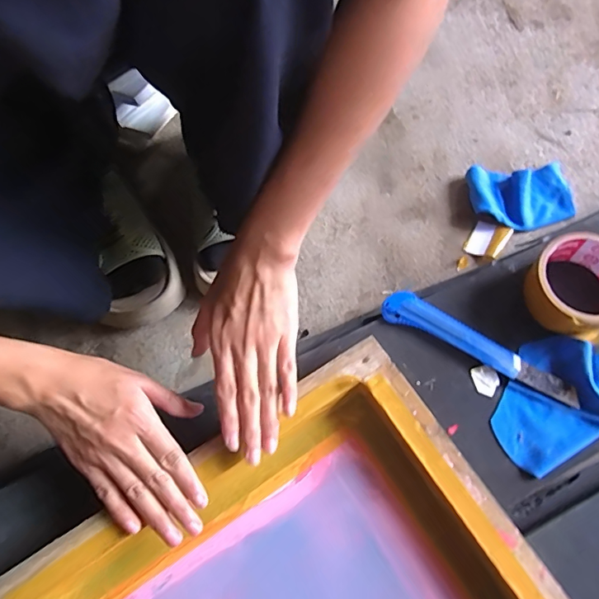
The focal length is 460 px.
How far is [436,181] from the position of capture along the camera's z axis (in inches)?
20.85

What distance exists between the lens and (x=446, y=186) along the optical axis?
0.526 metres

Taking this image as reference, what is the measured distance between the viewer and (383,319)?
436 mm

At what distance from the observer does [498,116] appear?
55.3cm

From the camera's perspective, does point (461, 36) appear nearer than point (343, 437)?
No

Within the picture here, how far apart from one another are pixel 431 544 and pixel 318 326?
226mm

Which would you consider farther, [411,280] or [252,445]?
[411,280]

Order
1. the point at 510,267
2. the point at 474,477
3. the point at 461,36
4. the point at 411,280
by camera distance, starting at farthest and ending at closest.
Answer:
the point at 461,36, the point at 411,280, the point at 510,267, the point at 474,477

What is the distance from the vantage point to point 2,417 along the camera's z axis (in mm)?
466

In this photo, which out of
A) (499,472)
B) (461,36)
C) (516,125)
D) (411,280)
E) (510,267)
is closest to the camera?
(499,472)

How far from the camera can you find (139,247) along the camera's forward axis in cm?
46.4

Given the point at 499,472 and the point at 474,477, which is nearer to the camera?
the point at 474,477

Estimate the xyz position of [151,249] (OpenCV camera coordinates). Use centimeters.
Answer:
(-14.4, -4.9, 47.4)

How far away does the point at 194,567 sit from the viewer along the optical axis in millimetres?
367

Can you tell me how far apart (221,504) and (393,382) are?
0.566ft

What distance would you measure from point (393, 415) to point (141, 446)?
194mm

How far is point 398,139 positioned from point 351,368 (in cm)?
31.9

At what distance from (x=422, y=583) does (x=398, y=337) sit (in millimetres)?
200

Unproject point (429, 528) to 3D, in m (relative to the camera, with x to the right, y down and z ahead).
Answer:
(0.105, 0.183, 0.356)

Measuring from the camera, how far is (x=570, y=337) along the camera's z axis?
39.2 centimetres

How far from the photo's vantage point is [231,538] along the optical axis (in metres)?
0.374

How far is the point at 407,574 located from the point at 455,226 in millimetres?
354

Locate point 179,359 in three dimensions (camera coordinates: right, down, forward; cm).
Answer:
(-11.9, 6.1, 47.7)
